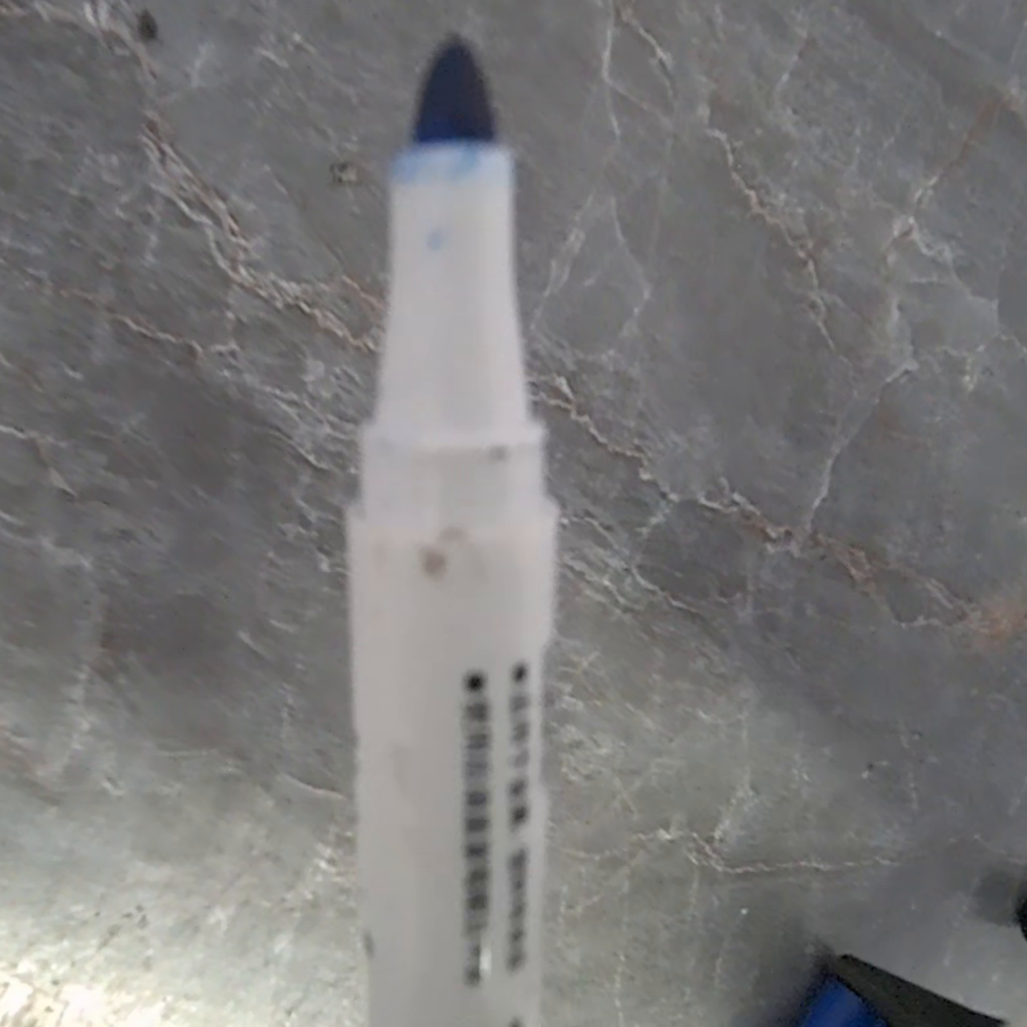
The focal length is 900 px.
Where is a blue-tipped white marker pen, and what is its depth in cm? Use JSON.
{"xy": [451, 520], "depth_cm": 5.4}
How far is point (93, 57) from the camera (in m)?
0.122
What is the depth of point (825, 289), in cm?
17.1
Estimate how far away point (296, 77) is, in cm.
13.1
